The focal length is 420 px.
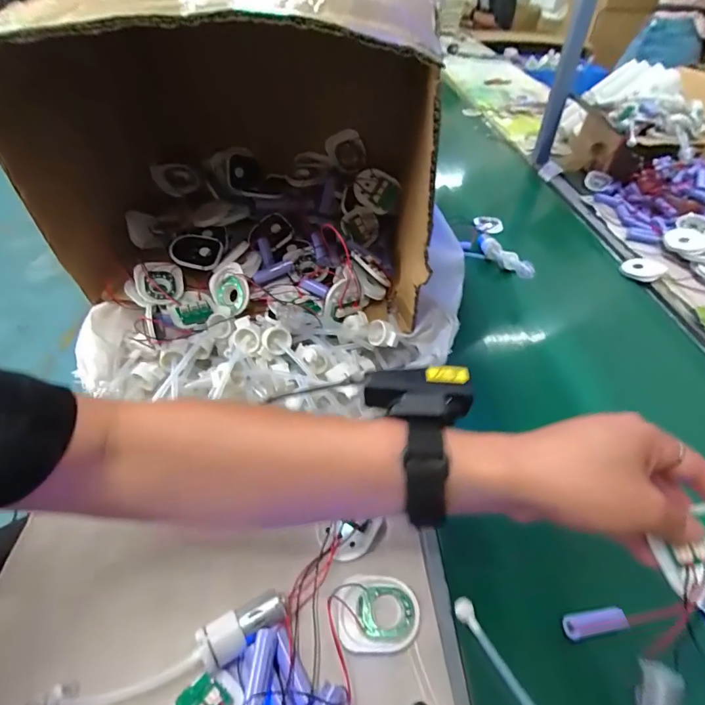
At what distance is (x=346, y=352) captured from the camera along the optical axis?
0.444 metres

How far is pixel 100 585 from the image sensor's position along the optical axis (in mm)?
327

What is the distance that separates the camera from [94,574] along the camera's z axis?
0.330 meters

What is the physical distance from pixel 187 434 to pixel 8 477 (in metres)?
0.087

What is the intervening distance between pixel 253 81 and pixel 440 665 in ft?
1.774

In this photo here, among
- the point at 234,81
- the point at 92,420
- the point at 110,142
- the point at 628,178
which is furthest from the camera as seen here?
the point at 628,178

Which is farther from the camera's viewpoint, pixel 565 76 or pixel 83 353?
pixel 565 76

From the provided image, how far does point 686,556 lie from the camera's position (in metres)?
0.257

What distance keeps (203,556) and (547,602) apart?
0.281 metres

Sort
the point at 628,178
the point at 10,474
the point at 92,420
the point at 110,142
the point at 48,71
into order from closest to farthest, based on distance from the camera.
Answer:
1. the point at 10,474
2. the point at 92,420
3. the point at 48,71
4. the point at 110,142
5. the point at 628,178

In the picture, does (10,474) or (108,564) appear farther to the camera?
(108,564)

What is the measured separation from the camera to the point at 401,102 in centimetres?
56.0

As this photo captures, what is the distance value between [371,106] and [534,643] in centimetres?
60.8

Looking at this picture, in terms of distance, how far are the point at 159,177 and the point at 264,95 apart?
19.7 cm

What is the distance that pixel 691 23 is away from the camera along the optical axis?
5.925 feet

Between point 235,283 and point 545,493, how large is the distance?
0.377 meters

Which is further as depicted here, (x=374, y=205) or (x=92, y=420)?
(x=374, y=205)

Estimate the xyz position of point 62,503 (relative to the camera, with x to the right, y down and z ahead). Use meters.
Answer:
(-0.174, 0.091, 0.255)

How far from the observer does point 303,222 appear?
0.583 meters

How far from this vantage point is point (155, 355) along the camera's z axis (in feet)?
1.510

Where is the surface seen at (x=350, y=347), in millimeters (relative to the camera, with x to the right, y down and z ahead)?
(-2, -5, 445)

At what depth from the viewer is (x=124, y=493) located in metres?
0.254

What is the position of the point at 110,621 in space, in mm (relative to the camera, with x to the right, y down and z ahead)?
(-181, 201, 317)
